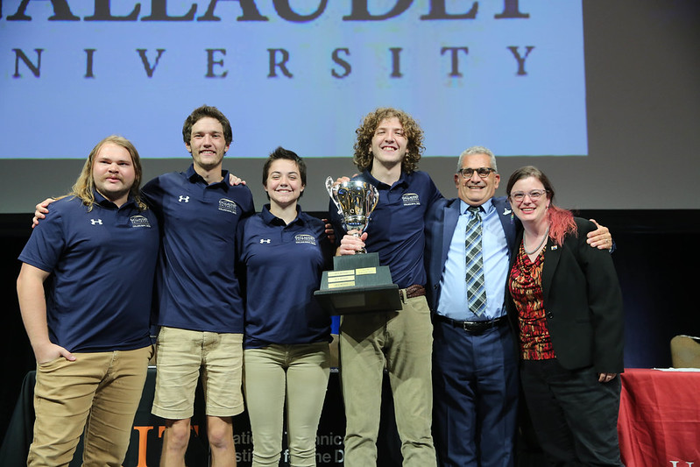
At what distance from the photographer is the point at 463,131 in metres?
4.23

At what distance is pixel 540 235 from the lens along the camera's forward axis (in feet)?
8.89

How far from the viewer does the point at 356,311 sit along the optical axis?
8.71ft

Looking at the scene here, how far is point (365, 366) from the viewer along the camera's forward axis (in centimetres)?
265

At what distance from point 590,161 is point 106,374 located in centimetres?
363

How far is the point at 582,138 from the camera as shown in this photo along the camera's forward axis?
13.8 feet

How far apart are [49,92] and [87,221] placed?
7.38 ft

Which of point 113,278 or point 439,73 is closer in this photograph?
point 113,278

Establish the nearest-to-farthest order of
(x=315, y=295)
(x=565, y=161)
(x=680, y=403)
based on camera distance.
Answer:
(x=315, y=295), (x=680, y=403), (x=565, y=161)

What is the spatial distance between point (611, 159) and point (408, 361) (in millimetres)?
2613

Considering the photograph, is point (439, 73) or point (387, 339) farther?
point (439, 73)

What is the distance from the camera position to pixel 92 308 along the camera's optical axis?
249 centimetres

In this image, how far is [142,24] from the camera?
166 inches

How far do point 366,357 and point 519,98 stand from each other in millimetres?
2558

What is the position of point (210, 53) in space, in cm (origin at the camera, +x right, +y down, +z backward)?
(-107, -139, -422)

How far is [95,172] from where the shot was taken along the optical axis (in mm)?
2580

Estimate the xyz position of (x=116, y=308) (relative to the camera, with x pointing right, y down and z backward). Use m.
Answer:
(-1.08, 0.35, -2.53)

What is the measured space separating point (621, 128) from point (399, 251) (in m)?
2.52

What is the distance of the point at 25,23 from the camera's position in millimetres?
4234

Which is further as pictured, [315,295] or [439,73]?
[439,73]

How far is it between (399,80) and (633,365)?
11.1ft

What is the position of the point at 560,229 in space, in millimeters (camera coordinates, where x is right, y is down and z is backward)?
(1007, -21, -2623)

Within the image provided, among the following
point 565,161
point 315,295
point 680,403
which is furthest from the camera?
point 565,161
